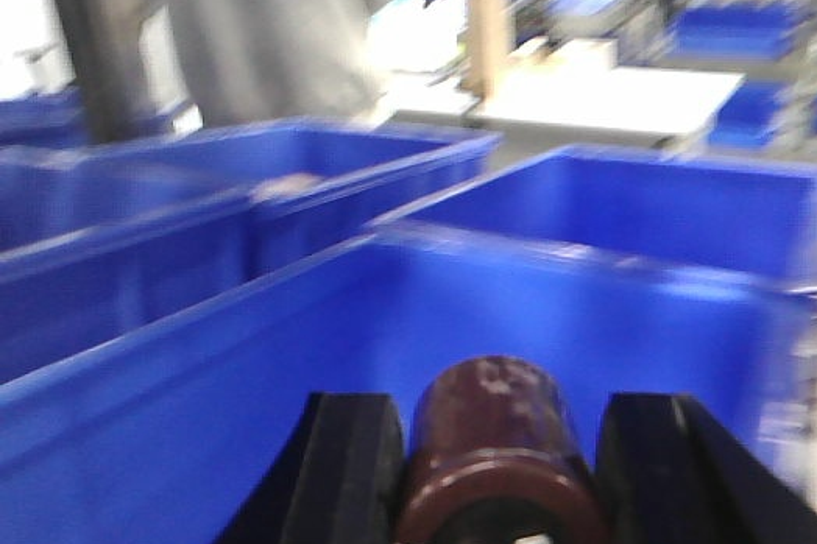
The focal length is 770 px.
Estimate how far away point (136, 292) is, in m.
0.548
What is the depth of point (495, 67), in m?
1.647
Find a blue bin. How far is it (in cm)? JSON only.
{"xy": [136, 443], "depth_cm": 37.1}
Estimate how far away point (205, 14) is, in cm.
126.2
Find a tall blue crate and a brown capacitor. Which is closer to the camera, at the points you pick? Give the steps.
Tall blue crate: pixel (105, 253), depth ≈ 52.2 cm
Brown capacitor: pixel (501, 530), depth ≈ 10.6 cm
Comparison: 10.6 < 52.2
Answer: brown capacitor
